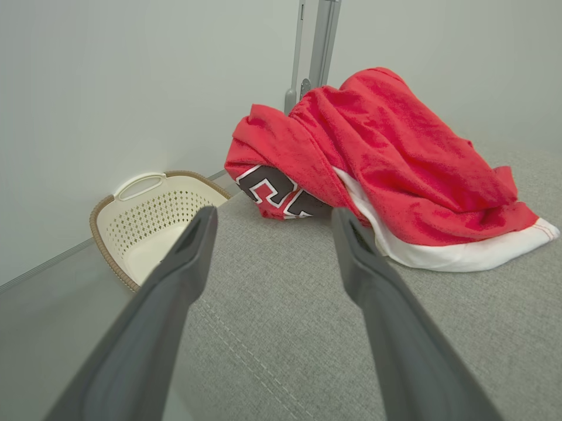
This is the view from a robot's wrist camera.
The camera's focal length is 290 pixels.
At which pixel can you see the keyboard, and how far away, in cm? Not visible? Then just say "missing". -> missing
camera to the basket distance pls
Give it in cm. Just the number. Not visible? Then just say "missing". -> 65.3
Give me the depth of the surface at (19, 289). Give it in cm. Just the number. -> 50.6
